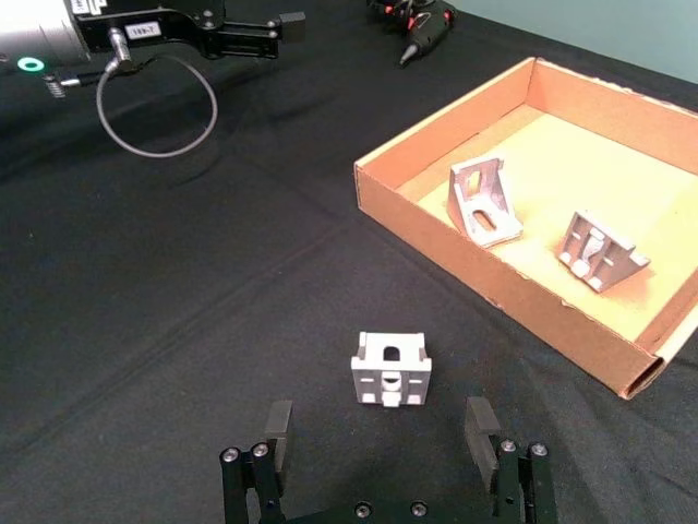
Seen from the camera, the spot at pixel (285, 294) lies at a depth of 26.8 cm.
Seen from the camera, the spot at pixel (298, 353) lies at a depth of 24.1 cm.
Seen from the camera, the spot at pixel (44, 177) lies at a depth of 36.4 cm.
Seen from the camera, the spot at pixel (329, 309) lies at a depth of 25.8 cm.
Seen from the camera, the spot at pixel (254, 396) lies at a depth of 22.6 cm.
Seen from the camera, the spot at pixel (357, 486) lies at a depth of 19.6 cm.
